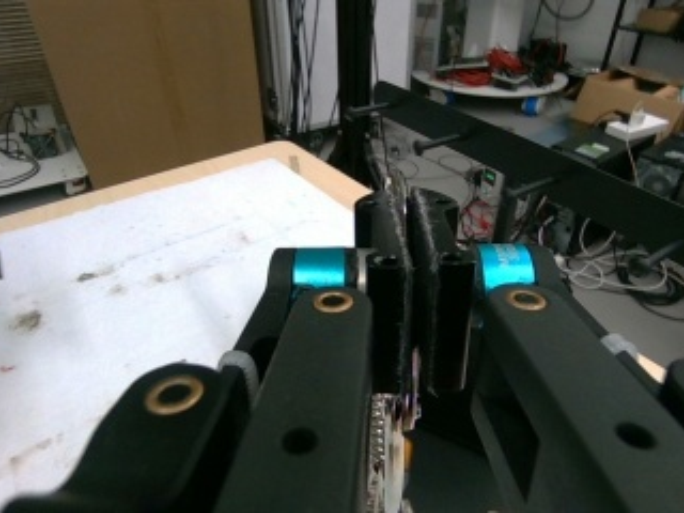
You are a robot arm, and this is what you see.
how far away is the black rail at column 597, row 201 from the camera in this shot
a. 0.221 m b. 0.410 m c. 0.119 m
a
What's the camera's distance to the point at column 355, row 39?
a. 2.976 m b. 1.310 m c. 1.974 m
b
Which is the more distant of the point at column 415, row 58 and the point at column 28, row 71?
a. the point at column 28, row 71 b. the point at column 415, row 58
b
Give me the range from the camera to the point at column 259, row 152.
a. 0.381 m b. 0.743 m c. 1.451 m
b
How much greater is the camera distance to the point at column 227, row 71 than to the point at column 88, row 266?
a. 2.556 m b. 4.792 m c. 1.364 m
c
